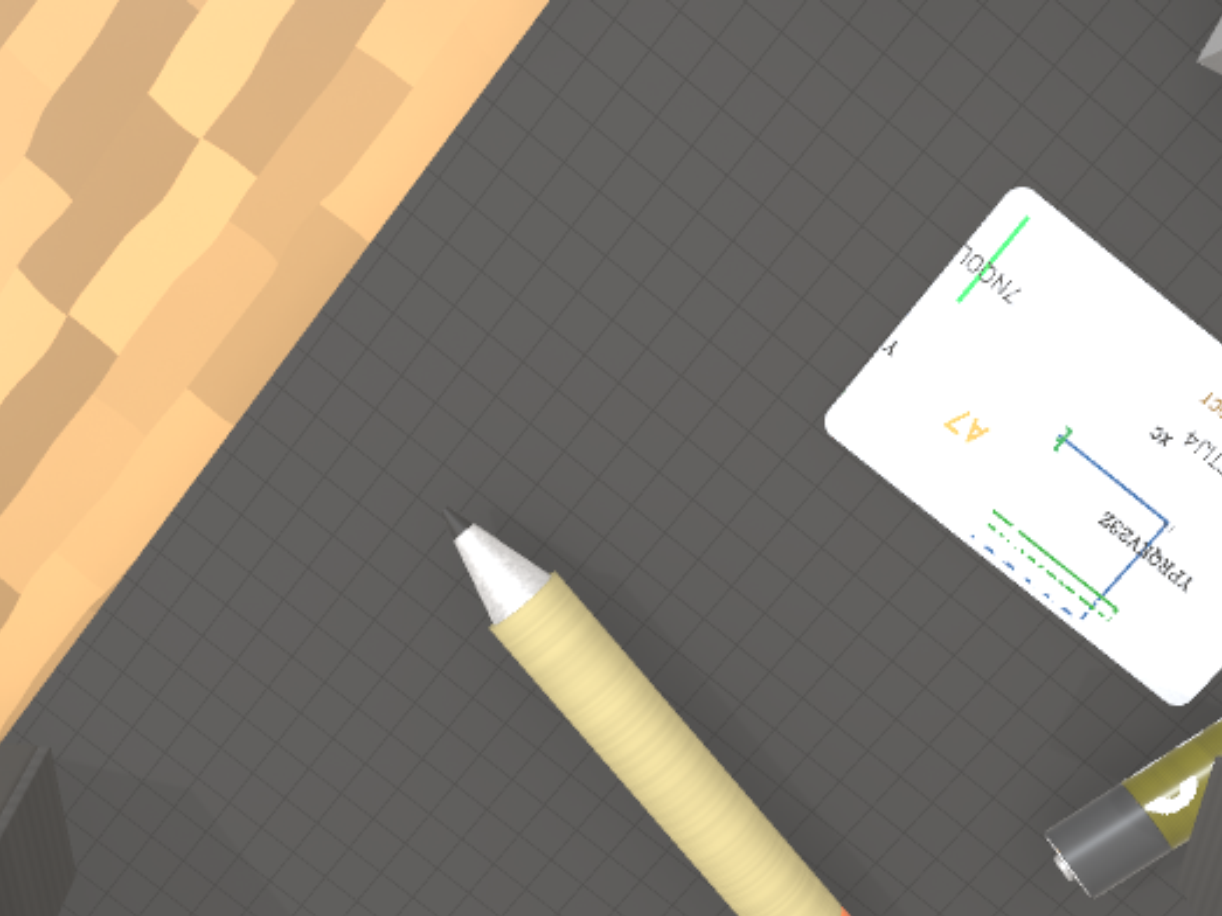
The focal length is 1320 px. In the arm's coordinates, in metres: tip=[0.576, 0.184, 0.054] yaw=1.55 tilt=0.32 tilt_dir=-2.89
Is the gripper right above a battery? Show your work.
Battery: pixel (1169, 795)
Going straight down, the gripper lands at: (643, 573)
Offset right in the image ≈ 0.094 m
Offset up in the image ≈ -0.035 m
Image right, in the arm's axes = (cos(yaw), sin(yaw)) = (cos(1.55), sin(1.55)) = (0.021, 1.000)
Image up, in the arm's axes = (-sin(yaw), cos(yaw)) = (-1.000, 0.021)
Move = offset right * image right + offset up * image up = 0.094 * (0.021, 1.000) + (-0.035) * (-1.000, 0.021) = (0.037, 0.093) m
Goal = tip + move = (0.576, 0.184) + (0.037, 0.093) = (0.613, 0.277) m
Length of the move = sqrt(0.037^2 + 0.093^2) = 0.100 m
Lined up (within 0.02 m)? 0.100 >= 0.02, so no
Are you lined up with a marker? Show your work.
Marker: pixel (667, 767)
Going straight down, the gripper lands at: (643, 573)
Offset right in the image ≈ 0.005 m
Offset up in the image ≈ -0.032 m
Image right, in the arm's axes = (cos(yaw), sin(yaw)) = (cos(1.55), sin(1.55)) = (0.021, 1.000)
Image up, in the arm's axes = (-sin(yaw), cos(yaw)) = (-1.000, 0.021)
Move = offset right * image right + offset up * image up = 0.005 * (0.021, 1.000) + (-0.032) * (-1.000, 0.021) = (0.032, 0.004) m
Goal = tip + move = (0.576, 0.184) + (0.032, 0.004) = (0.608, 0.188) m
Length of the move = sqrt(0.032^2 + 0.004^2) = 0.032 m
Lined up (within 0.02 m)? 0.032 >= 0.02, so no
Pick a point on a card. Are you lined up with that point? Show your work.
Card: pixel (1089, 447)
Going straight down, the gripper lands at: (643, 573)
Offset right in the image ≈ 0.078 m
Offset up in the image ≈ 0.026 m
Image right, in the arm's axes = (cos(yaw), sin(yaw)) = (cos(1.55), sin(1.55)) = (0.021, 1.000)
Image up, in the arm's axes = (-sin(yaw), cos(yaw)) = (-1.000, 0.021)
Move = offset right * image right + offset up * image up = 0.078 * (0.021, 1.000) + 0.026 * (-1.000, 0.021) = (-0.024, 0.079) m
Goal = tip + move = (0.576, 0.184) + (-0.024, 0.079) = (0.552, 0.263) m
Length of the move = sqrt((-0.024)^2 + 0.079^2) = 0.083 m
Lined up (within 0.02 m)? 0.083 >= 0.02, so no
